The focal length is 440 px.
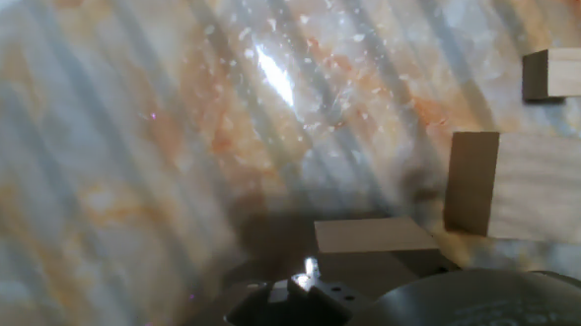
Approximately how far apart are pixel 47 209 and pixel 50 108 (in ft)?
0.21

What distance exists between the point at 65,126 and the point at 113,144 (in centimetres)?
3.2

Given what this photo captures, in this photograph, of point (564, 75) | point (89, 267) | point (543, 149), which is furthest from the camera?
point (89, 267)

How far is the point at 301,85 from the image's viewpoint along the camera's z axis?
297 mm

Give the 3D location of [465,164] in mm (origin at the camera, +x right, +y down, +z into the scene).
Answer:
(110, 1, 280)

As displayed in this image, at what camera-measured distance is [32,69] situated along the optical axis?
0.29m

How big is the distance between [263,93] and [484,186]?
5.83 inches

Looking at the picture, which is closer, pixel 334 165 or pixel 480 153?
pixel 480 153

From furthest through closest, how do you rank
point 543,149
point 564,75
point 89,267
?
point 89,267 > point 564,75 > point 543,149

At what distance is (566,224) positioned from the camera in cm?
24.6

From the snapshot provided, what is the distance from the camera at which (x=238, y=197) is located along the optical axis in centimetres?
30.0

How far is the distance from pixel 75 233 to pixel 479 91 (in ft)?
0.94

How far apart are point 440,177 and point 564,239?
8.3 cm

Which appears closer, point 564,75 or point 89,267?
point 564,75

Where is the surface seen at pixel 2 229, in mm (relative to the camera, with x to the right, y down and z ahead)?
(-188, 44, 295)

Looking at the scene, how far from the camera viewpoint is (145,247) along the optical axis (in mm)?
299

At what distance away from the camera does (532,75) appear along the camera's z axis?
29.2 cm

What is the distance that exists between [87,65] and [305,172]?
0.16 metres

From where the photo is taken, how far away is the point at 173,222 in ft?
0.98

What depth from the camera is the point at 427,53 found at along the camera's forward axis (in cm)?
29.9

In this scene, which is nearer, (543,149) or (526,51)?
(543,149)

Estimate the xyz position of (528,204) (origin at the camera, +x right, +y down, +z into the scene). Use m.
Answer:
(0.131, 0.023, 0.244)

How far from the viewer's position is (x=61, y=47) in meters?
0.29
